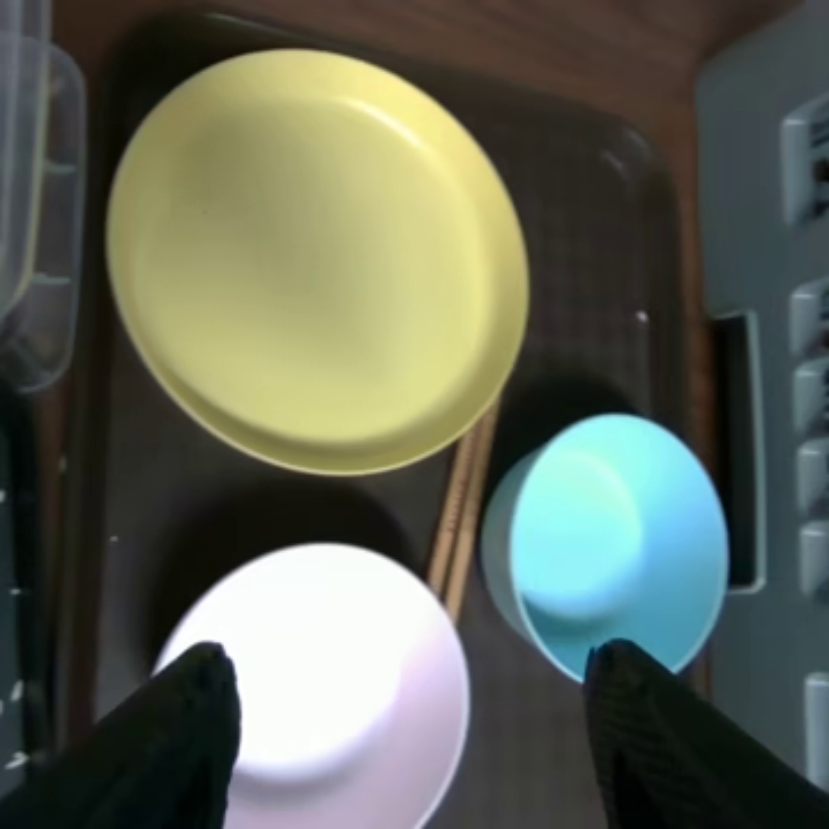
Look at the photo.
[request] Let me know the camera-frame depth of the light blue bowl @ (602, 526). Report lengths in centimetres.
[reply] 37.9 centimetres
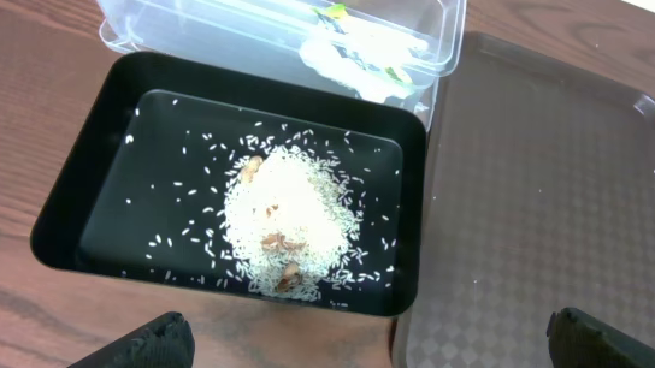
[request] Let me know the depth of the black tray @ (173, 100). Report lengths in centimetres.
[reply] 35.7 centimetres
